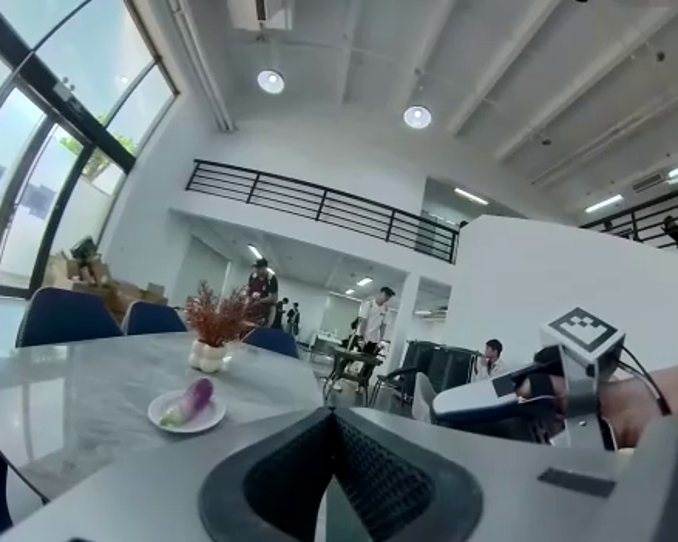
From the viewpoint of this photo, the eggplant seen at 198,397 is 0.4 m away.
From the viewpoint of this photo, the spot at 138,221 is 3.5 m away.
From the viewpoint of this photo, the spot at 505,240 is 3.6 m away.
From the viewpoint of this photo, the spot at 343,179 is 5.1 m away.
From the viewpoint of this photo, the spot at 491,275 is 3.7 m away.
From the viewpoint of this photo, the spot at 451,246 is 5.1 m away.
